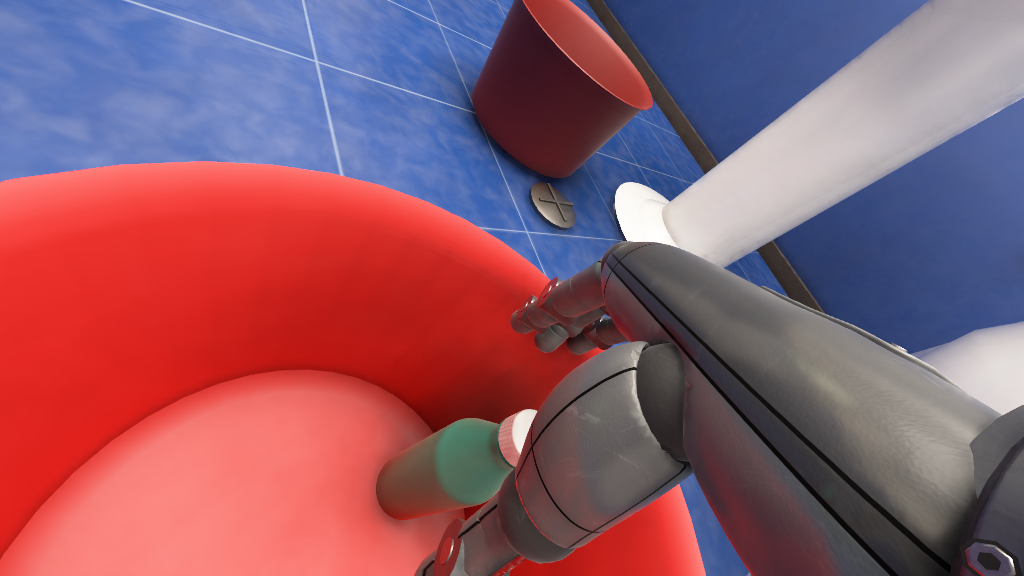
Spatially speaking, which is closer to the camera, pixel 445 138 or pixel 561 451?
pixel 561 451

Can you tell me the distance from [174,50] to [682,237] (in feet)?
3.168

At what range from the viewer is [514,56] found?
2.242 feet

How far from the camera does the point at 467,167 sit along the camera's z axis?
70.9 cm

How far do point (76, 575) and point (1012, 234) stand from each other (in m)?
1.902

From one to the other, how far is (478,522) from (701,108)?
78.71 inches

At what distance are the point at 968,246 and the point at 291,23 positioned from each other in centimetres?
182.3

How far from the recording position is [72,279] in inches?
6.25

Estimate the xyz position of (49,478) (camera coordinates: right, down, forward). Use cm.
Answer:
(-28.9, 11.9, 23.5)

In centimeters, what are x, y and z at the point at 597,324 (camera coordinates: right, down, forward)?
(5.2, 2.2, 22.7)

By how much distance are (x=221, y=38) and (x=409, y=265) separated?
0.555 meters

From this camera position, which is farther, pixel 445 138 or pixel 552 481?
pixel 445 138

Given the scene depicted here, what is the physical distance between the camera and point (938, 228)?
3.812 feet

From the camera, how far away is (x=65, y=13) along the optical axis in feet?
1.409

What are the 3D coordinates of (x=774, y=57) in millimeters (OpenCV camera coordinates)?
(1029, -904, 1476)

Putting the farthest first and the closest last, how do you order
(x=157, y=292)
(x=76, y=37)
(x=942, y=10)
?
(x=942, y=10) → (x=76, y=37) → (x=157, y=292)

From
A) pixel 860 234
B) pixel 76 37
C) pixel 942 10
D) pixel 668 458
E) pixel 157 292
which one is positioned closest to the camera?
pixel 668 458

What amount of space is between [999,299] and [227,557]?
1803 millimetres

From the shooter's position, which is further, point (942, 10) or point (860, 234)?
point (860, 234)

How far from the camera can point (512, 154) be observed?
786mm

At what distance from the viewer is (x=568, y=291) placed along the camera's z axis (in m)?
0.171

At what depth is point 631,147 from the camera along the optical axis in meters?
1.291

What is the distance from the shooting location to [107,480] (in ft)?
0.883
